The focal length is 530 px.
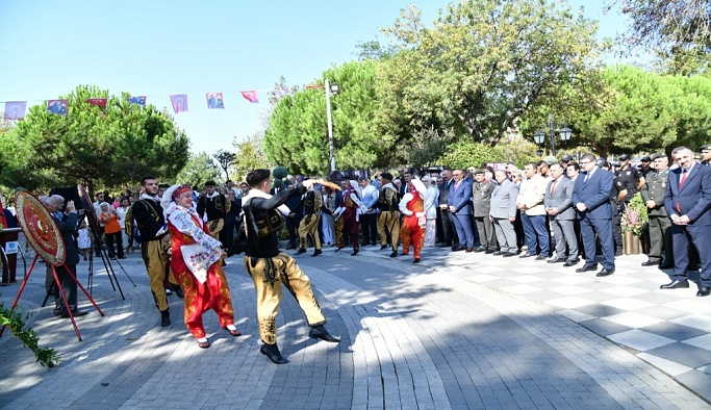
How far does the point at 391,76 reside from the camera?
30.6 m

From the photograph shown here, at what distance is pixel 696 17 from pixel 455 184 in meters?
7.18

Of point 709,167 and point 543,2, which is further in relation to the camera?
point 543,2

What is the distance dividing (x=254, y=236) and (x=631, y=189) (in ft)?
29.4

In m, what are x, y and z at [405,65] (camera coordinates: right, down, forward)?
(2.69, -7.54, 28.69)

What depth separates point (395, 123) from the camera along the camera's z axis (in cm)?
3450

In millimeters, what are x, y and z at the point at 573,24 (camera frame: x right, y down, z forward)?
(10563, -8769, 25859)

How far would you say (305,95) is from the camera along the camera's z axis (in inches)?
1703

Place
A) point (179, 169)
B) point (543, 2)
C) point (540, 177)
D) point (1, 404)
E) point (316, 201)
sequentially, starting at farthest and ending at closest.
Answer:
point (179, 169)
point (543, 2)
point (316, 201)
point (540, 177)
point (1, 404)

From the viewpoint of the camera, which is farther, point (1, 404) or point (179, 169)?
point (179, 169)

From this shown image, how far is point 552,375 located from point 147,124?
36708 mm

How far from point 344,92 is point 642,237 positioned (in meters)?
31.2

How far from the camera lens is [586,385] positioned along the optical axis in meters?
4.12

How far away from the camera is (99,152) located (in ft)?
110

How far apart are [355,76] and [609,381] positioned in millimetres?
36575

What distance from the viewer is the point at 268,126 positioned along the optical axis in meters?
55.2

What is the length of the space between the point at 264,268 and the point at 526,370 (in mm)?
2485

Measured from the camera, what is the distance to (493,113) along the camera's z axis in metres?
28.6

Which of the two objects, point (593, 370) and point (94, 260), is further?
point (94, 260)

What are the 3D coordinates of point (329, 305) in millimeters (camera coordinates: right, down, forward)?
(-357, 1376, 7297)

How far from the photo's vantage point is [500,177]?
11.0 metres

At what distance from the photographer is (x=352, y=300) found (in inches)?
298

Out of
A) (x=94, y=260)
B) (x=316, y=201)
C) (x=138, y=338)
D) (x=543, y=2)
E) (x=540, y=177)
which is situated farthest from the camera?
(x=543, y=2)
